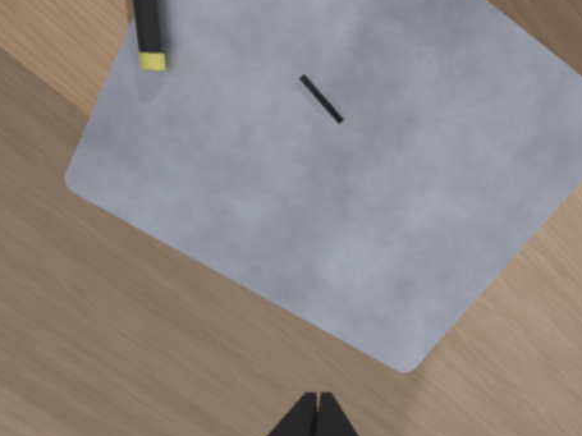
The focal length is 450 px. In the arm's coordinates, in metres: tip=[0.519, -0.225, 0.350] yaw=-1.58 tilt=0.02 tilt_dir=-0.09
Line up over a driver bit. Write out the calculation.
Driver bit: at (321, 99)
Going straight down, the gripper lands at: (343, 159)
Offset right in the picture ~ -0.018 m
Offset up in the picture ~ 0.053 m
Picture right, in the arm's axes = (cos(yaw), sin(yaw)) = (cos(-1.58), sin(-1.58)) = (-0.009, -1.000)
Picture up, in the arm's axes = (-sin(yaw), cos(yaw)) = (1.000, -0.009)
Move = offset right * picture right + offset up * picture up = -0.018 * (-0.009, -1.000) + 0.053 * (1.000, -0.009) = (0.053, 0.018) m
New position = tip + move = (0.519, -0.225) + (0.053, 0.018) = (0.572, -0.207) m
Length of the move = sqrt(0.053**2 + 0.018**2) = 0.056 m
Lined up already (within 0.02 m)? 0.056 >= 0.02, so no
